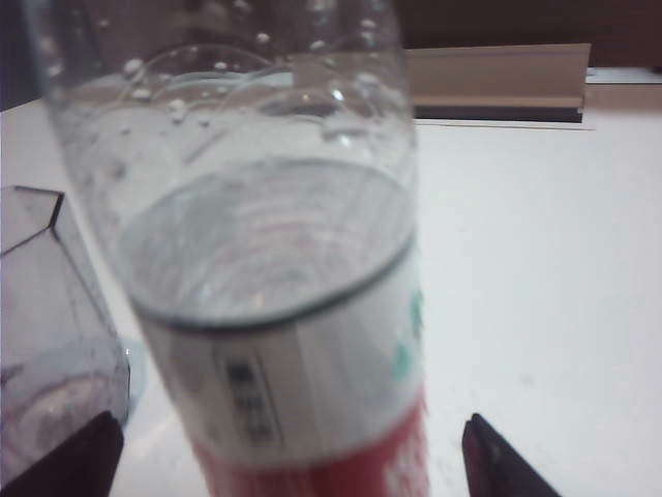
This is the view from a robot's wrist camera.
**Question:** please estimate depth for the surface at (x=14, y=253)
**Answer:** 154 mm

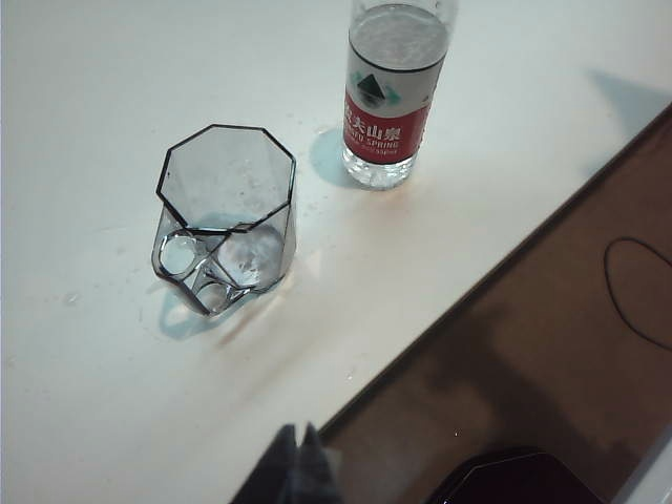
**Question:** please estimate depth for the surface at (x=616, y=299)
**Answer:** 1142 mm

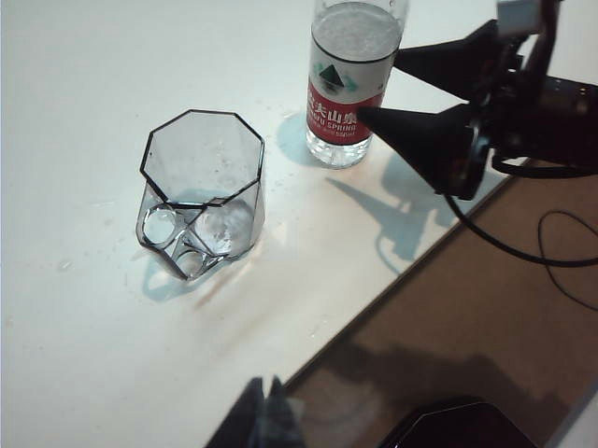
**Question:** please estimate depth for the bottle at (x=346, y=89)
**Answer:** 324 mm

